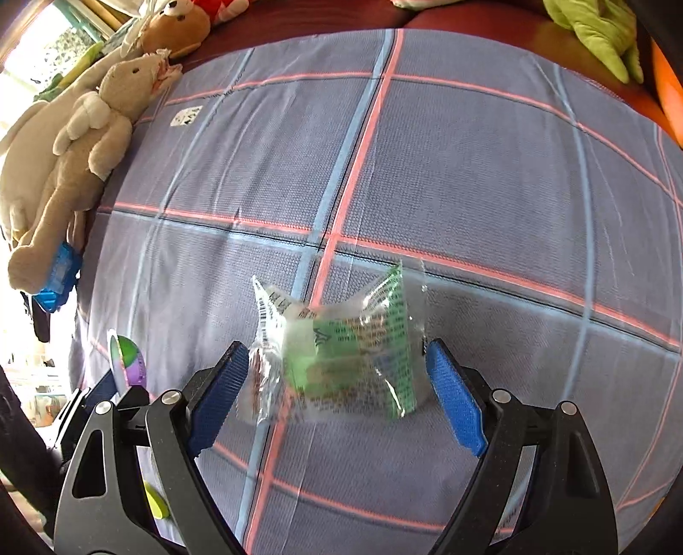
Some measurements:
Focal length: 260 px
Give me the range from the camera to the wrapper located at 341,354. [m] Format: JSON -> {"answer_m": 0.109}
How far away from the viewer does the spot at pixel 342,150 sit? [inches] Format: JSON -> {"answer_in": 6.4}
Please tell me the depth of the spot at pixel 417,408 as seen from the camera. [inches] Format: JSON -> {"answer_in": 4.9}
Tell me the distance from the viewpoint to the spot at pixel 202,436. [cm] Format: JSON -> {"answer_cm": 6.4}
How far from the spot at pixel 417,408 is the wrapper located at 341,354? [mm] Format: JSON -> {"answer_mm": 58}
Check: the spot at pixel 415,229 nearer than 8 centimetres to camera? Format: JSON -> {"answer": false}
